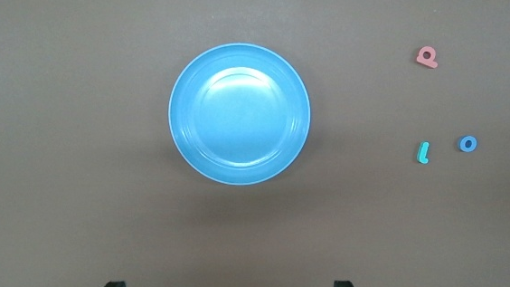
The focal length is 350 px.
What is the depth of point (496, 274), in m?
0.571
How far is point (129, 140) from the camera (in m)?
0.518
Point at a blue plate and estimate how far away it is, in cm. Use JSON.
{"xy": [239, 110], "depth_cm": 50.7}
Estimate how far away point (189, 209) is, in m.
0.540
